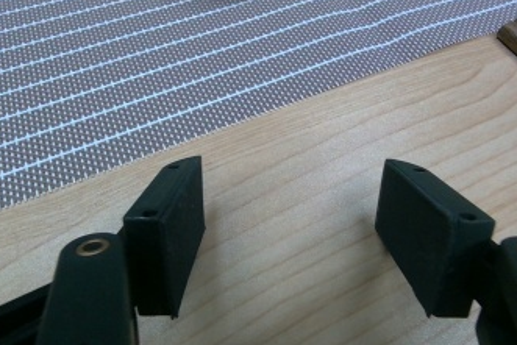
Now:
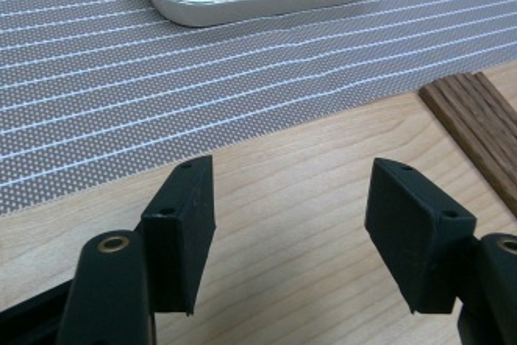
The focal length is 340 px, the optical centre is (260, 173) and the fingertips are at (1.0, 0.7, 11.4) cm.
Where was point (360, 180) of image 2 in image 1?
[433, 143]
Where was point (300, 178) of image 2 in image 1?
[359, 144]
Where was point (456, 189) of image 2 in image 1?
out of view
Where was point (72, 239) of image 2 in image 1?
[94, 227]
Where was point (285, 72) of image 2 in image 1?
[329, 25]
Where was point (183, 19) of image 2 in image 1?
out of view
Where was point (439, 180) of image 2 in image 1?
out of view
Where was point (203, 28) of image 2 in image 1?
out of view
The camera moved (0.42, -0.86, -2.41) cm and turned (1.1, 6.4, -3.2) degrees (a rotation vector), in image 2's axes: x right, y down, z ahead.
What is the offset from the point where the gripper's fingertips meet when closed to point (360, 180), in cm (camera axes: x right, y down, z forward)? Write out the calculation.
Same point in image 1: (433, 143)
Lens distortion: small
Corrected for the turn = (433, 143) rotated by (-1.1, -6.4, 3.2) degrees = (389, 159)
Disparity in x = 389 - 360 = 29 px
Pixels from centre = 389 - 260 = 129 px
Depth = (focal length · move right - pixels from centre · move ahead) / disparity = (340 · 0.42 - 129 · (-2.41)) / 29 = (142.8 - (-310.89)) / 29 = 453.69 / 29 = 15.6 cm
Right of the camera = (x - centre x) · depth / focal length = (360 - 260) · 15.6 / 340 = 4.6 cm
Down from the camera = (y - centre y) · depth / focal length = (180 - 173) · 15.6 / 340 = 0.3 cm
From the fingertips = (right, down, depth) - fingertips = (4.6, 0.3, 15.6) - (1.0, 0.7, 11.4) = (3.6, -0.4, 4.2) cm
Would closing now pinch that exact spot? no
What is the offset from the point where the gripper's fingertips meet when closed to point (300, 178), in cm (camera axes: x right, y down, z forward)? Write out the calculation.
Same point in image 1: (359, 144)
Lens distortion: small
Corrected for the turn = (359, 144) rotated by (-1.1, -6.4, 3.2) degrees = (320, 156)
Disparity in y = 156 - 178 = -22 px
Pixels from centre = 156 - 173 = -17 px
Depth = (focal length · move down - pixels from centre · move ahead) / disparity = (340 · (-0.86) - (-17) · (-2.41)) / (-22) = (-292.4 - 40.97) / (-22) = -333.37 / (-22) = 15.2 cm
Right of the camera = (x - centre x) · depth / focal length = (300 - 260) · 15.2 / 340 = 1.8 cm
Down from the camera = (y - centre y) · depth / focal length = (178 - 173) · 15.2 / 340 = 0.2 cm
From the fingertips = (right, down, depth) - fingertips = (1.8, 0.2, 15.2) - (1.0, 0.7, 11.4) = (0.8, -0.5, 3.8) cm
Would closing now pinch that exact spot? no
